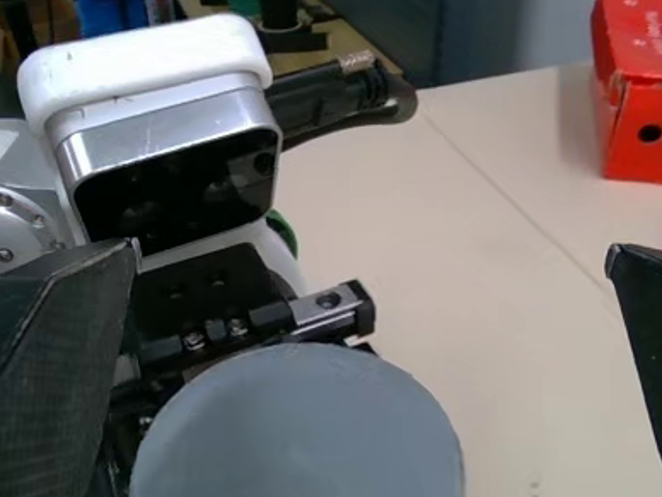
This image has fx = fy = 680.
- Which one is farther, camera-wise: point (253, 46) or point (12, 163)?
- Point (12, 163).
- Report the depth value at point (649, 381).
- 9.2 centimeters.
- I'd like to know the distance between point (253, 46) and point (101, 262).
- 6.8 centimeters.
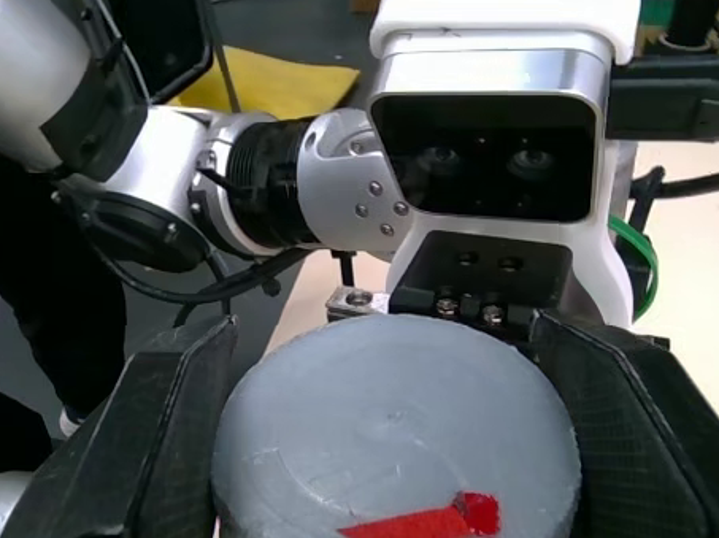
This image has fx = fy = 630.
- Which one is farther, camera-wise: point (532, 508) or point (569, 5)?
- Point (569, 5).
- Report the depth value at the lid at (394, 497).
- 7.0 centimeters.
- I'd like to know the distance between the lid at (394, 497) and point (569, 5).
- 8.6 centimeters.
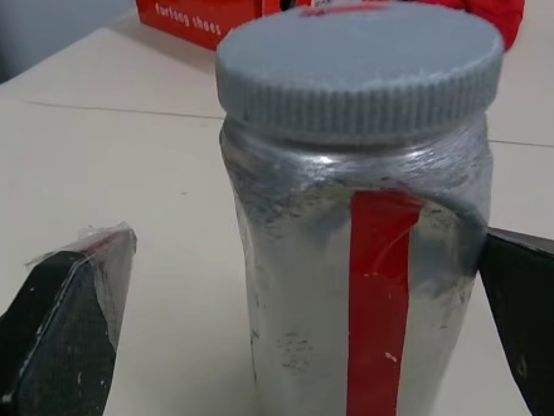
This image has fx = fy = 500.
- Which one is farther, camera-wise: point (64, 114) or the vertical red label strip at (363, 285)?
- Point (64, 114).
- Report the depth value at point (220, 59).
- 8.5 centimeters.
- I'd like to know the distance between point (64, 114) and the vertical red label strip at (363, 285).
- 31.6 centimeters.
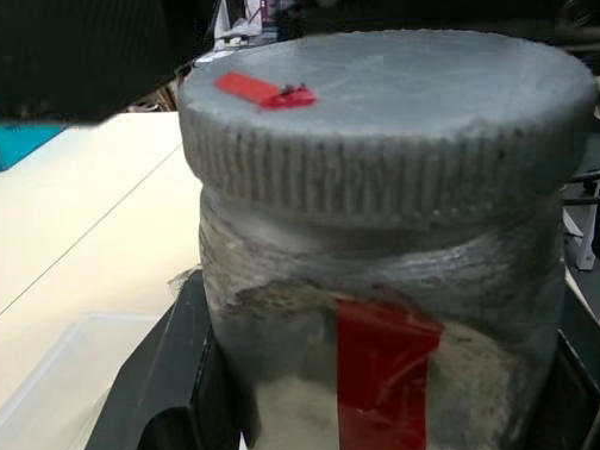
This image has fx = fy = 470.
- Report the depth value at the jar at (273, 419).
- 6.6 centimeters.
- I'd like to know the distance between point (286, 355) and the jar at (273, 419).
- 1.3 centimeters.
